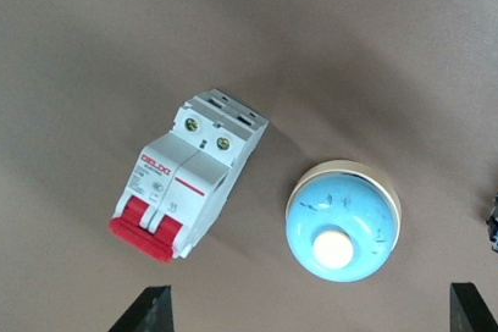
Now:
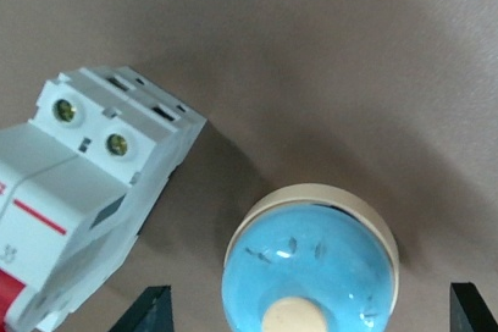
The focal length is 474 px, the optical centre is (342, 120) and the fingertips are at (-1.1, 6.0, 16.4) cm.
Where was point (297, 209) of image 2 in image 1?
[331, 177]
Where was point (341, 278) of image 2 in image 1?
[361, 219]
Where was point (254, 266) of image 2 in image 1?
[306, 213]
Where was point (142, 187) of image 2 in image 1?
[235, 167]
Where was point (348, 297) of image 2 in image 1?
[366, 230]
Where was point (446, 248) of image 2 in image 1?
[431, 199]
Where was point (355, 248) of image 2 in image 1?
[370, 201]
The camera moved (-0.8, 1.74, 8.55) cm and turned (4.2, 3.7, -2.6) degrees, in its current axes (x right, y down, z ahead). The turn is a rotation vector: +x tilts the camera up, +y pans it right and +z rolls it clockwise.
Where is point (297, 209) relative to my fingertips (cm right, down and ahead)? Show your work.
Same point in image 1: (331, 177)
Lens distortion: small
Without the rotation = (331, 177) rotated by (-4.2, -3.7, 2.6) degrees = (297, 212)
Disparity in y = 212 - 209 = 3 px, too small to triangulate
Depth by eye: about 15.8 cm
Right of the camera = (x - centre x) * depth / focal length = (297 - 342) * 15.8 / 474 = -1.5 cm
Down from the camera = (y - centre y) * depth / focal length = (209 - 120) * 15.8 / 474 = 3.0 cm
From the fingertips = (right, down, depth) - fingertips = (-1.5, 3.0, 15.8) - (-1.1, 6.0, 16.4) = (-0.4, -3.0, -0.6) cm
Would closing now pinch that exact spot? no
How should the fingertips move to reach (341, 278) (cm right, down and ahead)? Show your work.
Same point in image 1: (361, 219)
Lens distortion: small
Without the rotation = (361, 219) rotated by (-4.2, -3.7, 2.6) degrees = (325, 256)
Disparity in y = 256 - 278 = -22 px
Pixels from centre = 256 - 120 = 136 px
Depth = (focal length * move down - pixels from centre * move ahead) / disparity = (474 * 1.74 - 136 * 8.55) / (-22) = (824.76 - 1162.8) / (-22) = -338.04 / (-22) = 15.4 cm
Right of the camera = (x - centre x) * depth / focal length = (341 - 342) * 15.4 / 474 = 0.0 cm
Down from the camera = (y - centre y) * depth / focal length = (278 - 120) * 15.4 / 474 = 5.1 cm
From the fingertips = (right, down, depth) - fingertips = (0.0, 5.1, 15.4) - (-1.1, 6.0, 16.4) = (1.1, -0.9, -1.0) cm
Would closing now pinch that exact spot? yes
